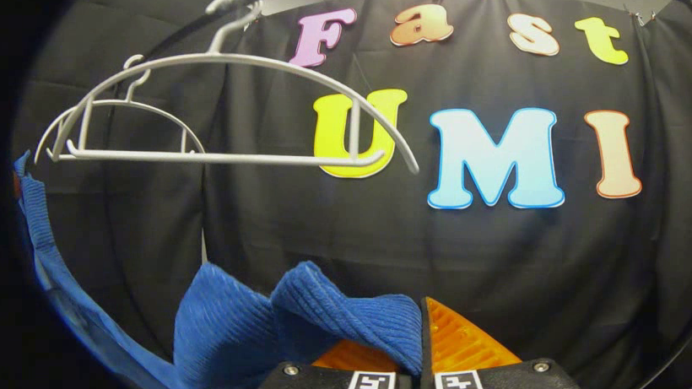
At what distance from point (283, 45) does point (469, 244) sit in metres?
1.060

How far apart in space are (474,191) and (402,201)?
0.182 meters

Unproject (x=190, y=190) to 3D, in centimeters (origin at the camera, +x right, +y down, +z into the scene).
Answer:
(-59.3, -0.6, 89.6)

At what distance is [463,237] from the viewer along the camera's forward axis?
0.606 metres

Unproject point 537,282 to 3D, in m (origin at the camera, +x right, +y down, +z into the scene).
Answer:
(0.459, 0.267, 0.523)

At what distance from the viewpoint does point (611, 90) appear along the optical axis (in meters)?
0.443

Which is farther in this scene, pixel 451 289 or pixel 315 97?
pixel 315 97

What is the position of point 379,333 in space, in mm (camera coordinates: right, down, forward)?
(10, 67, 100)

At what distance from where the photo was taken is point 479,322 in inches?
22.58

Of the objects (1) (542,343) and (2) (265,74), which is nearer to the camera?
(1) (542,343)

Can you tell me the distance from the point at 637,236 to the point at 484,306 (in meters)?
0.505

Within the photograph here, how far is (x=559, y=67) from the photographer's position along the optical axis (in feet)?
1.712

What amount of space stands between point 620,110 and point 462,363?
0.874 m

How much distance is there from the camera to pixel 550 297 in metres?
0.507

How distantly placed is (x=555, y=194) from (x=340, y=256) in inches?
23.34

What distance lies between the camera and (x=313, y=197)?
0.777 m

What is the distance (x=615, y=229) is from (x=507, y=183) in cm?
35.9

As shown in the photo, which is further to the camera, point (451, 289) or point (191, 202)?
point (191, 202)

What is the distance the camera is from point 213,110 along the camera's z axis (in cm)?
95.3

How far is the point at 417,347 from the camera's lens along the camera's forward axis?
91mm

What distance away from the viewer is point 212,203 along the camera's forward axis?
3.067ft
